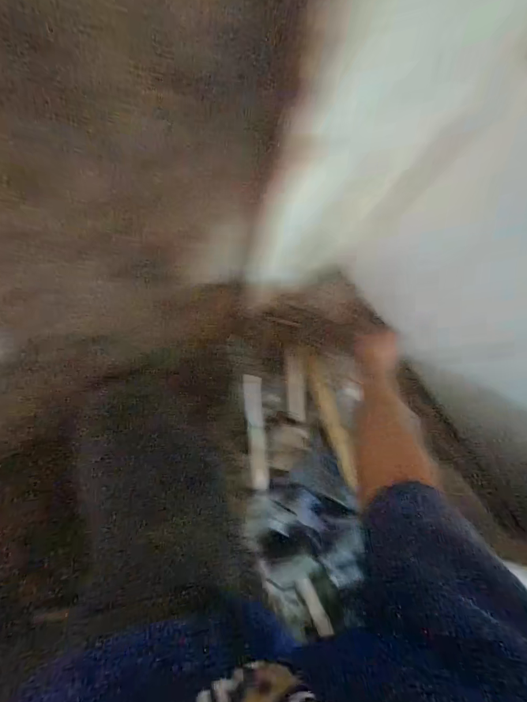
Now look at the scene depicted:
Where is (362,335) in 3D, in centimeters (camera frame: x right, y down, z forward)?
(19.3, -3.0, 67.6)

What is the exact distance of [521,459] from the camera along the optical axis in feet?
1.61

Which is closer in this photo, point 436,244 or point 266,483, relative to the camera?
point 436,244

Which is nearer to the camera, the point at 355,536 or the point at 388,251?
the point at 355,536

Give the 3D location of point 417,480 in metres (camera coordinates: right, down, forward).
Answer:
(0.266, 0.224, 0.603)

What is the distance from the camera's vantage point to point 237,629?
1.587ft

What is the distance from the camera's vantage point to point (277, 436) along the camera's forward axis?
0.68m

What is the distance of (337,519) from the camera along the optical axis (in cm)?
62.2

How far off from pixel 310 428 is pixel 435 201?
0.45 metres

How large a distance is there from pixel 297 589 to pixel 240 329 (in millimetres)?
495

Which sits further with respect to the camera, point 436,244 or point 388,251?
point 388,251

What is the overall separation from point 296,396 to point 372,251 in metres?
0.32

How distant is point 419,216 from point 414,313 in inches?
6.65

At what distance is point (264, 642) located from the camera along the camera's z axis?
484mm

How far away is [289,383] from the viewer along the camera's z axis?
0.68 meters

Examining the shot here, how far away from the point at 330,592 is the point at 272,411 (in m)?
0.33

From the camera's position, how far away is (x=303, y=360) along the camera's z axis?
682 millimetres

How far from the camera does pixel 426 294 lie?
62.4cm

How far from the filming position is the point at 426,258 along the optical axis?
2.001ft

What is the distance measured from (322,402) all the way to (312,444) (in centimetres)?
8.1

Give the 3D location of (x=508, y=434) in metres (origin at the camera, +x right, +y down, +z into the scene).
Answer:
(0.363, 0.124, 0.516)
